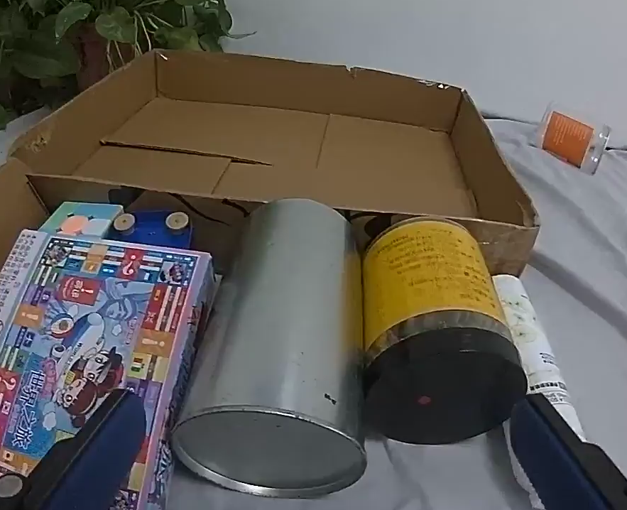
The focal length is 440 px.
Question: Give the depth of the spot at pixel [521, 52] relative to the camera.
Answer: Close to 57.5 cm.

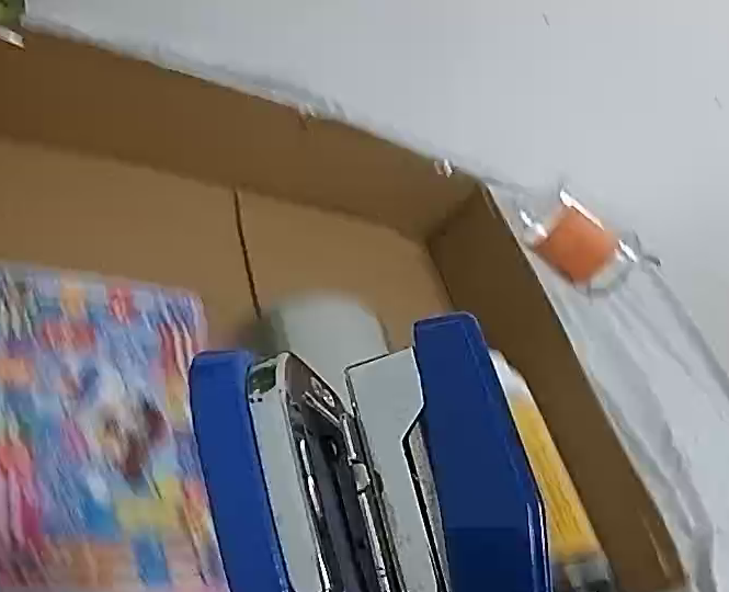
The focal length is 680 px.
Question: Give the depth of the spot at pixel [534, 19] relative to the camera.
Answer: Close to 56.9 cm.

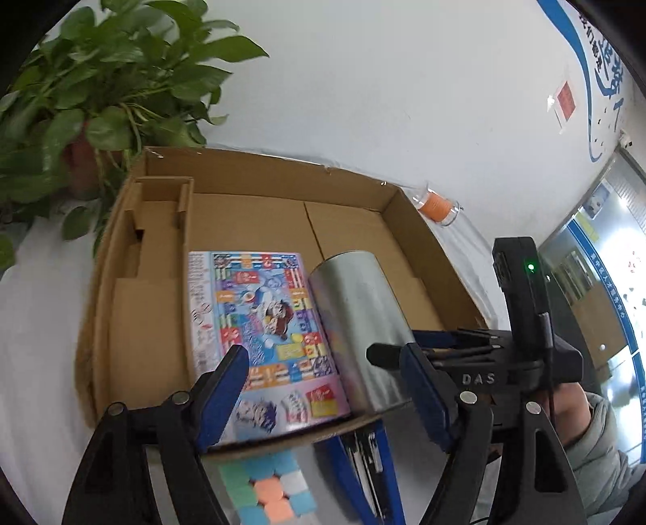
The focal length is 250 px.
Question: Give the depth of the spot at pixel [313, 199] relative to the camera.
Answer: Close to 32.0 cm.

